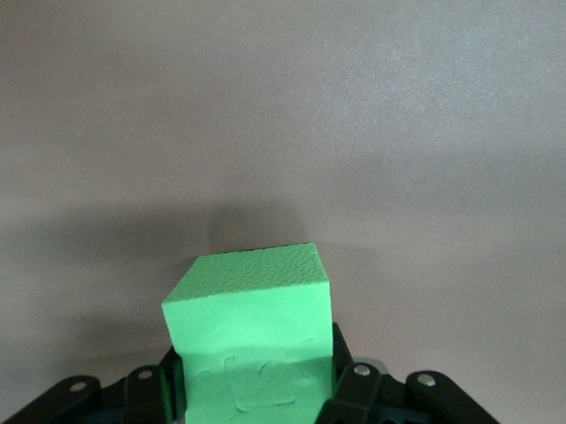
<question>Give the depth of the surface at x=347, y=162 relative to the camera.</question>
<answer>Around 17.4 cm.</answer>
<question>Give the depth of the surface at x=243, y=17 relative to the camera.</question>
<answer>Around 16.3 cm.</answer>
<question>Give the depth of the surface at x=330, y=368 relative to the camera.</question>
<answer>Around 12.4 cm.</answer>
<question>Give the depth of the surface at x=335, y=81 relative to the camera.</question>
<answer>Around 16.8 cm.</answer>
